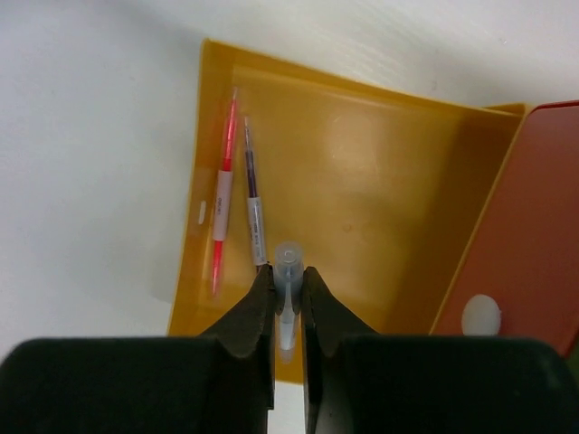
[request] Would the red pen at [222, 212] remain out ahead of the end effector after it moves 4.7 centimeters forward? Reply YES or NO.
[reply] YES
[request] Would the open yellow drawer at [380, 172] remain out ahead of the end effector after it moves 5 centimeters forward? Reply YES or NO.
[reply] YES
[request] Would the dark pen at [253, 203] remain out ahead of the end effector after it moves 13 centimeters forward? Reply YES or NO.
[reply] NO
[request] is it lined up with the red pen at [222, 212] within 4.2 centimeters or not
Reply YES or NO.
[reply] NO
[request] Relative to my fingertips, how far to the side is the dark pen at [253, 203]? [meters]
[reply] It's 0.025 meters left.
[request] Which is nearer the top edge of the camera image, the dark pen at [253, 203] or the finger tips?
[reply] The dark pen at [253, 203] is nearer the top of the camera image than the finger tips.
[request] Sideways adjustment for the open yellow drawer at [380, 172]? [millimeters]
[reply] Estimate: 61 millimeters right.
